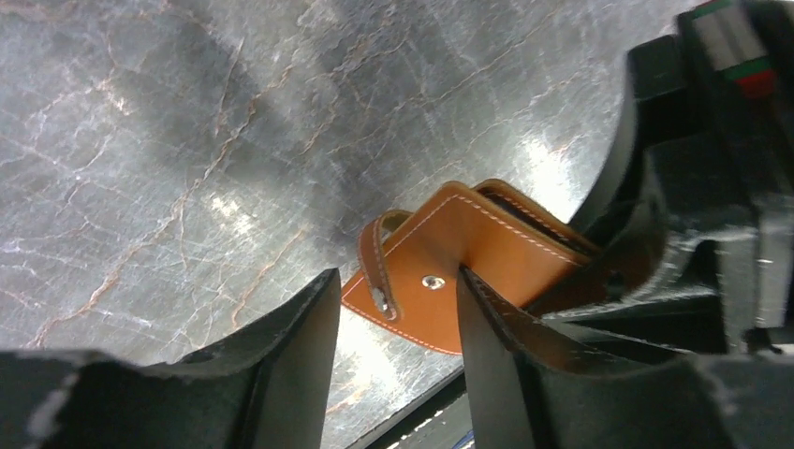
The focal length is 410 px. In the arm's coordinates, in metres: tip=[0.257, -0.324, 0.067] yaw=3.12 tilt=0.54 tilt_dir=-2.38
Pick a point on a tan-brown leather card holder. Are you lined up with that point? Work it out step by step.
Tan-brown leather card holder: at (480, 228)
Spot straight below the gripper: (394, 270)
Error right in the picture ≈ 0.018 m
Error up in the picture ≈ 0.027 m
Picture right, in the arm's axes = (cos(yaw), sin(yaw)) = (cos(3.12), sin(3.12)) = (-1.000, 0.022)
Picture up, in the arm's axes = (-sin(yaw), cos(yaw)) = (-0.022, -1.000)
Move = error right × picture right + error up × picture up = 0.018 × (-1.000, 0.022) + 0.027 × (-0.022, -1.000) = (-0.019, -0.027) m
Goal = tip + move = (0.257, -0.324) + (-0.019, -0.027) = (0.238, -0.351) m
Distance to move = √((-0.019)² + (-0.027)²) = 0.033 m
Lined up (within 0.02 m)? 0.033 ≥ 0.02, so no
